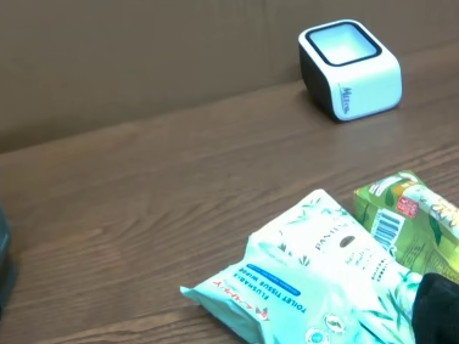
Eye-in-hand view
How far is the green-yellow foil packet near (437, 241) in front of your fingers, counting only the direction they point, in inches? 5.1 in
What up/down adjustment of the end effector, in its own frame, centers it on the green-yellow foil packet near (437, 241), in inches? down by 3.4 in
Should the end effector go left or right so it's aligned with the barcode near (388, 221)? right
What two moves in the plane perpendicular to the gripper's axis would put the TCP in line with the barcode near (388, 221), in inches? right by 5.4 in, down by 3.8 in
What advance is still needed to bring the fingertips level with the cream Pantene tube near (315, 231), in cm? 16.9 cm
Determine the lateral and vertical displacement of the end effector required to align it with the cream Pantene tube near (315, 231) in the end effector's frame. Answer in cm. right by 8.7 cm, down by 10.8 cm
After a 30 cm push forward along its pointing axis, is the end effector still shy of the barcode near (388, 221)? no
